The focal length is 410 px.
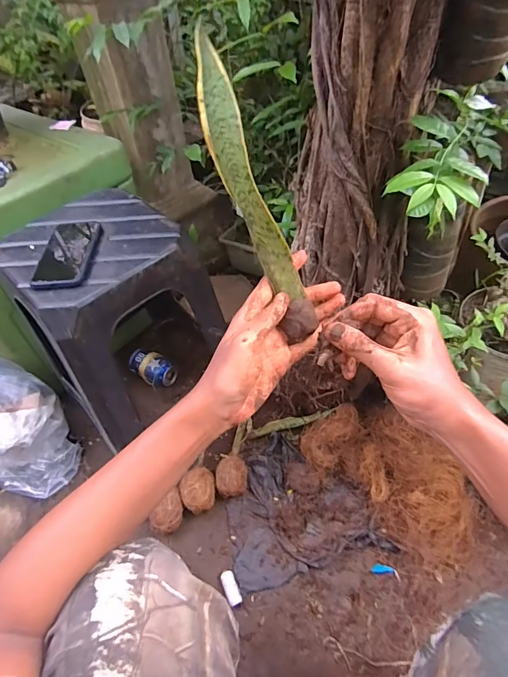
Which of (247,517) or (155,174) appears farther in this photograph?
(155,174)

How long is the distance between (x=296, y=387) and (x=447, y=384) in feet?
1.816

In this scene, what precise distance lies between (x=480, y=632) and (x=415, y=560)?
490mm

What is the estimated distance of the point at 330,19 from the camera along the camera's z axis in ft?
1.360

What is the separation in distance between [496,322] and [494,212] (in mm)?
601

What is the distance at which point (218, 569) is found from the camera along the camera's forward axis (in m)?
0.755

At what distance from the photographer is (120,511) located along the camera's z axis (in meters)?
0.340

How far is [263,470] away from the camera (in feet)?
2.820

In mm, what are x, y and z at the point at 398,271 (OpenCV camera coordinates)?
(233, -108, 665)

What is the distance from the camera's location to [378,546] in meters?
0.753

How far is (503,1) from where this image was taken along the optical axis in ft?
1.294

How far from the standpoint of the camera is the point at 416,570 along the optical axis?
0.741 metres

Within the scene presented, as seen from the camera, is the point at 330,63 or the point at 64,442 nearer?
the point at 330,63

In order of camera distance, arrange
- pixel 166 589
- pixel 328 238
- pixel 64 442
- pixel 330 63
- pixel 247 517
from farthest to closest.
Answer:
1. pixel 64 442
2. pixel 247 517
3. pixel 328 238
4. pixel 330 63
5. pixel 166 589

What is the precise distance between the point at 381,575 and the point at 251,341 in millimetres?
623

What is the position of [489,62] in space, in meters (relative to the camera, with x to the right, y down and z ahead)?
(0.257, -0.302, 0.450)

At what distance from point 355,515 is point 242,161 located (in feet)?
2.306

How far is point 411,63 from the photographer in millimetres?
429

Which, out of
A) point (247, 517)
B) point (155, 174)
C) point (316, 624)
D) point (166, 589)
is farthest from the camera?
point (155, 174)

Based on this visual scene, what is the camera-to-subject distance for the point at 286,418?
2.981 feet

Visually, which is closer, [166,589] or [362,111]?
[166,589]

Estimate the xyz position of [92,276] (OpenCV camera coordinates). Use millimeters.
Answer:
(-242, -93, 619)

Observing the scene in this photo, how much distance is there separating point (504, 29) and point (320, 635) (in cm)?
86.9
